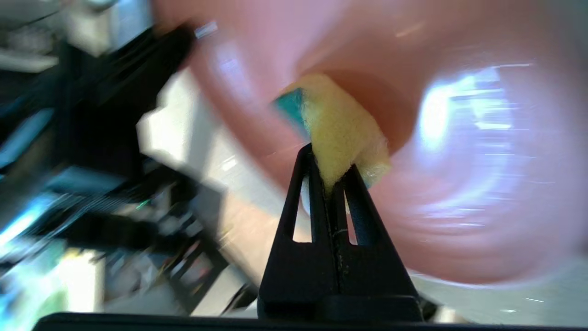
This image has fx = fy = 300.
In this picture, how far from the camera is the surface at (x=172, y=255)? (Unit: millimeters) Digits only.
614
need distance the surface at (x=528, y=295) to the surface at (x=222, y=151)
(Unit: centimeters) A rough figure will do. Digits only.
46
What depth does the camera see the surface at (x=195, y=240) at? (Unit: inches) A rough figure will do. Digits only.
25
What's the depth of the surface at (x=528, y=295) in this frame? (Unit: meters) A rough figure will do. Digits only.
0.26
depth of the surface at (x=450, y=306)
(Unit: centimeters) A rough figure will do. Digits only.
30
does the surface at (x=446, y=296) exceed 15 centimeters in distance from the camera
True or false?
true
